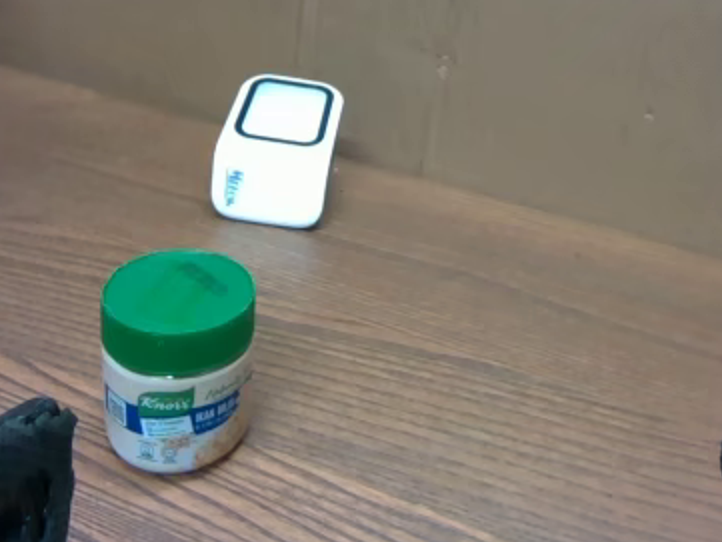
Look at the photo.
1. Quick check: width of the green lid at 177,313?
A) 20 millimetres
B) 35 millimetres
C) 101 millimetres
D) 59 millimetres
D) 59 millimetres
